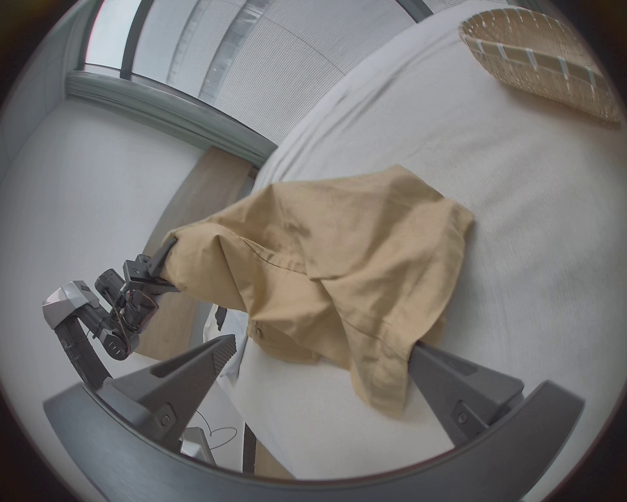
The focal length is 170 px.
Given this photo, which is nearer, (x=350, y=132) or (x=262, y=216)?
(x=262, y=216)

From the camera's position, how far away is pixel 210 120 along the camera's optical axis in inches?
35.33

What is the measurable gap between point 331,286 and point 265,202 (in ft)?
0.566

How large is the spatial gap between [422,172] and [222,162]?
4.654 ft

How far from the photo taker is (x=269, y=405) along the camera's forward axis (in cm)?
22.1

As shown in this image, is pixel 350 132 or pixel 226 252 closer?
pixel 226 252

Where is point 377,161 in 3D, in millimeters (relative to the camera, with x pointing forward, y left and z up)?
(230, -98, 137)

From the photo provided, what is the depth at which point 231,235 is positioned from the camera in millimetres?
202

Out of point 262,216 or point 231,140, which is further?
point 231,140

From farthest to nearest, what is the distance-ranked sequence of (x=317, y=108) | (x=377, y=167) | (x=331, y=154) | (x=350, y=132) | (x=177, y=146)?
(x=177, y=146), (x=317, y=108), (x=331, y=154), (x=350, y=132), (x=377, y=167)

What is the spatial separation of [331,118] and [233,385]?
840 millimetres

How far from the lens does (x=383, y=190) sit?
0.127 meters

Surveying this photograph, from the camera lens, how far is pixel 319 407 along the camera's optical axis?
0.156m

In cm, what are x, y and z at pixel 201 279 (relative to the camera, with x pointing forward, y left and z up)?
(19.2, 14.3, -3.6)

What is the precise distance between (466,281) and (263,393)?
1.135 ft

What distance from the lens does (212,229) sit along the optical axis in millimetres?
198

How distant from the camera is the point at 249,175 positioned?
4.348ft

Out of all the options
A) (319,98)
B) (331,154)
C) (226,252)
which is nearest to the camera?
(226,252)

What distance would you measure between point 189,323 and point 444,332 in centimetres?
100.3

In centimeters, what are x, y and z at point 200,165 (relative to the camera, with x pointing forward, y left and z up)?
(102.3, 83.0, 63.8)

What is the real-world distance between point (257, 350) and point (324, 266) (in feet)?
0.986

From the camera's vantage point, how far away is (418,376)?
0.204 feet

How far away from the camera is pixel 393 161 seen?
20.4 centimetres
